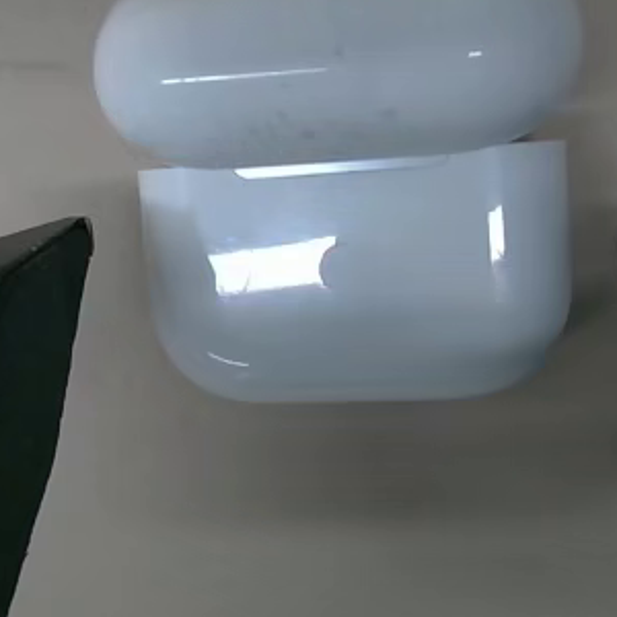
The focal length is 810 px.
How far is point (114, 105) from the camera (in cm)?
8.5
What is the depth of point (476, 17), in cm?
7.7
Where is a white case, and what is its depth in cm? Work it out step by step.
Location: (348, 173)
Opposite edges: (140, 177), (562, 169)
Size in the image = sqrt((562 - 140)^2 + (177 - 169)^2) = 422 px
Physical size ≈ 4.7 cm
Depth = focal length * physical size / size in the image = 810 * 4.7 / 422 = 9.0 cm
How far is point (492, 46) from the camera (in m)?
0.077
